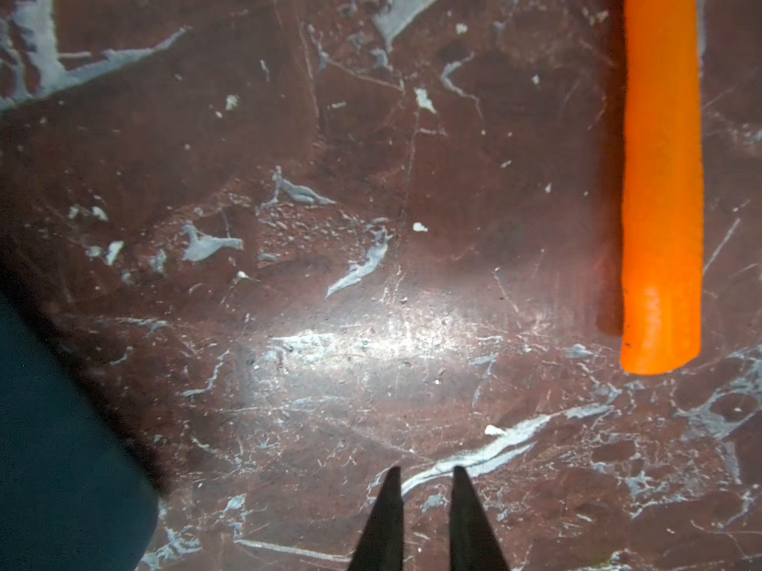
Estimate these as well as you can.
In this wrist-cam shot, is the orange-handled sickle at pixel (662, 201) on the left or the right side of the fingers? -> right
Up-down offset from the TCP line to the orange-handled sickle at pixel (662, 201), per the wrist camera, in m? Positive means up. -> 0.064
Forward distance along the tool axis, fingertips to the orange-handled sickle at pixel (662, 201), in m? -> 0.047
